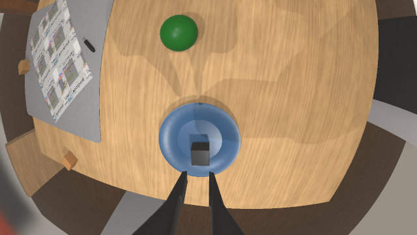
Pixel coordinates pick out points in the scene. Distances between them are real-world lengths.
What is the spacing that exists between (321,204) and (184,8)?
2406 millimetres

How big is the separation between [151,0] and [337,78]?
15.37 inches

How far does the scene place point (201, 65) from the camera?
243mm

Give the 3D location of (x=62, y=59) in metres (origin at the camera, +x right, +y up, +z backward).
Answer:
(-0.343, 0.135, -0.231)

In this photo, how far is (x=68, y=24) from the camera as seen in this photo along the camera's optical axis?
20.7 centimetres

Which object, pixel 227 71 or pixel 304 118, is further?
pixel 304 118

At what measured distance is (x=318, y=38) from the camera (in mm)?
219

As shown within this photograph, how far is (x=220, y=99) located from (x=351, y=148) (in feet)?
1.269

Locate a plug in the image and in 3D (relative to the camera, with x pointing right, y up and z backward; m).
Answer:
[88, 45], at (-0.235, 0.141, -0.219)

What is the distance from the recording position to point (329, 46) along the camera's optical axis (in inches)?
8.73

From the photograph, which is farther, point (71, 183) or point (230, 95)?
point (71, 183)

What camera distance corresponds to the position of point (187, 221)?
4.934 feet

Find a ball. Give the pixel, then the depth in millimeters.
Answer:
(178, 32), 178 millimeters

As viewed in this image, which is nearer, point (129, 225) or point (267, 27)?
point (267, 27)

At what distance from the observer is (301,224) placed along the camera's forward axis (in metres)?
1.578

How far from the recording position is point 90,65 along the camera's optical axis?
23.9 cm

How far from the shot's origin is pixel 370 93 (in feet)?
0.796

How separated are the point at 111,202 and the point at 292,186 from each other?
6.689 ft

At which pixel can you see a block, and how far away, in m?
(200, 153), 0.250 m

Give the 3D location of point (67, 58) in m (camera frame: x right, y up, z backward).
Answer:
(-0.320, 0.134, -0.231)

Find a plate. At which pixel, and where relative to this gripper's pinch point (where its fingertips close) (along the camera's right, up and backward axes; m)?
(199, 130), offset (-0.004, 0.043, -0.109)
